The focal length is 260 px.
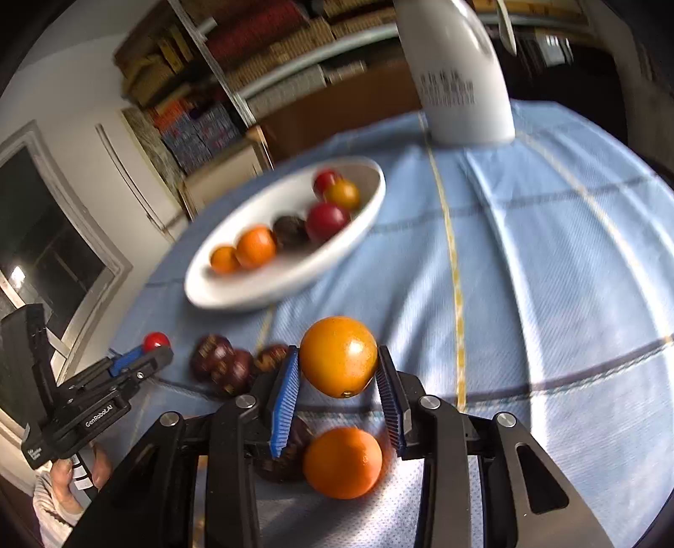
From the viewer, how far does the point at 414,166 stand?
12.33 inches

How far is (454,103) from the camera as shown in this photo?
0.26 meters

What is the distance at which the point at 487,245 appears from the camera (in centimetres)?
17.4

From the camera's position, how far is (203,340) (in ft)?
0.69

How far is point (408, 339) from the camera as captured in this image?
0.499ft

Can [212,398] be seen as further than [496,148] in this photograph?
No

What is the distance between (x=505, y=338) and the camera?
12.3 centimetres

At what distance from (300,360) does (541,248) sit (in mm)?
181

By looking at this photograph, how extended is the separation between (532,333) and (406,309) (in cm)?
8.5

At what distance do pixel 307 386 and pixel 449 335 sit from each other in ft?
0.31

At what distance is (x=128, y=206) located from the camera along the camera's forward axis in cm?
105.3

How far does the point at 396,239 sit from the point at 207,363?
0.19m

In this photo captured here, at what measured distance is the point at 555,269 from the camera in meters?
0.13

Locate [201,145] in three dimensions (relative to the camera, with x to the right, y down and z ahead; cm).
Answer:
(-79.4, -76.6, 124.8)

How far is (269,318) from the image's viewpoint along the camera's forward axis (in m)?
0.22

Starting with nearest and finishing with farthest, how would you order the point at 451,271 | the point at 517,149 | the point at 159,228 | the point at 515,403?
the point at 515,403
the point at 451,271
the point at 517,149
the point at 159,228

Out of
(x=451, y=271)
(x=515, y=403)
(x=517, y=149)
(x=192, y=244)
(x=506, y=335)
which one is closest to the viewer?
(x=515, y=403)

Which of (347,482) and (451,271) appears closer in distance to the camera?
(347,482)

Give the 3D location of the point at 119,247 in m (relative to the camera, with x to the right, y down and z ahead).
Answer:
(-1.139, -0.154, 1.006)

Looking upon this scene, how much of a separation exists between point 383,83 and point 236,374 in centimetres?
114.7

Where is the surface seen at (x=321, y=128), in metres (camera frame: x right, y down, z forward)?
(-0.071, -0.659, 1.046)

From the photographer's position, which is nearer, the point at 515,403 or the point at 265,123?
the point at 515,403

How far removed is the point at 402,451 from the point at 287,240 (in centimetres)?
21.9
